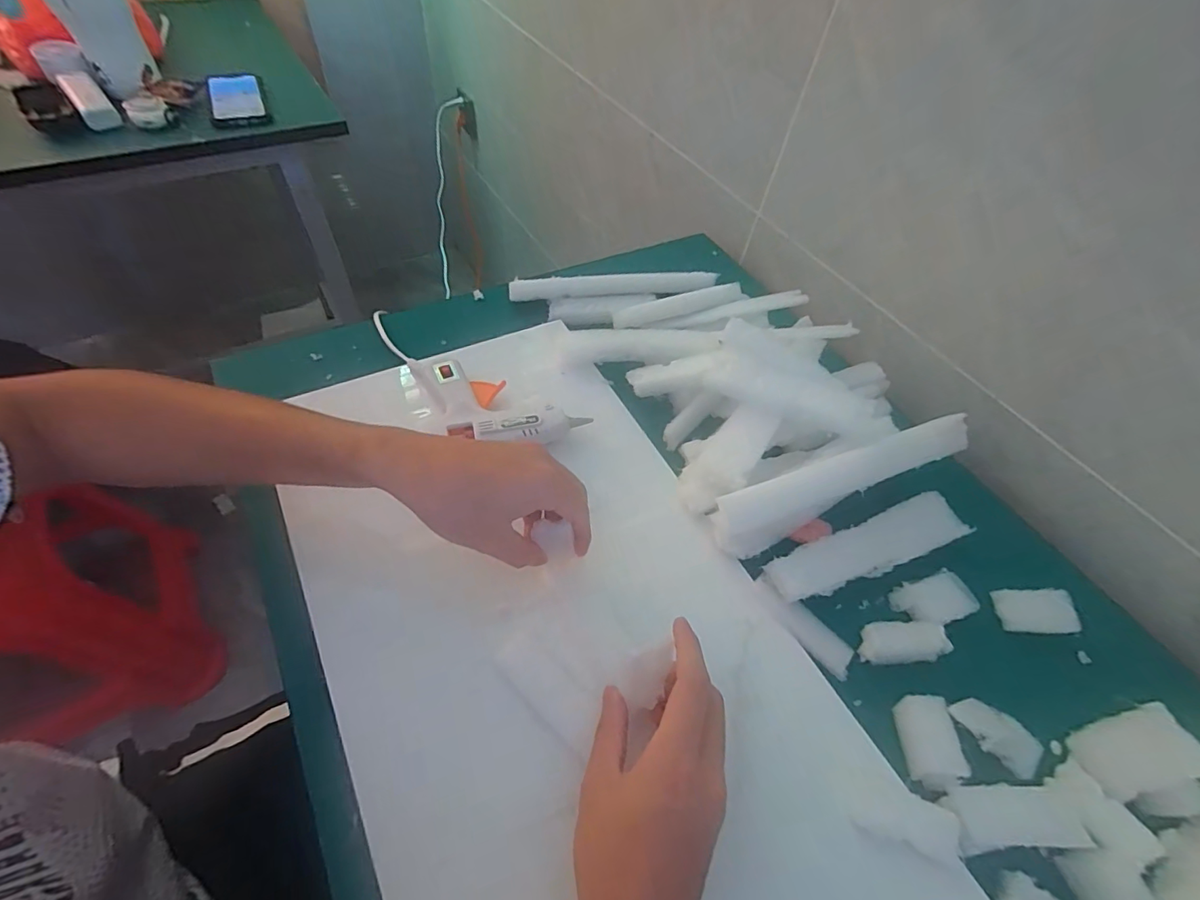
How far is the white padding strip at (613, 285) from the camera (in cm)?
57.4
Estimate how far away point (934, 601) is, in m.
0.394
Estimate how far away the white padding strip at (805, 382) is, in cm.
43.0
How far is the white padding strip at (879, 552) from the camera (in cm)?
41.0
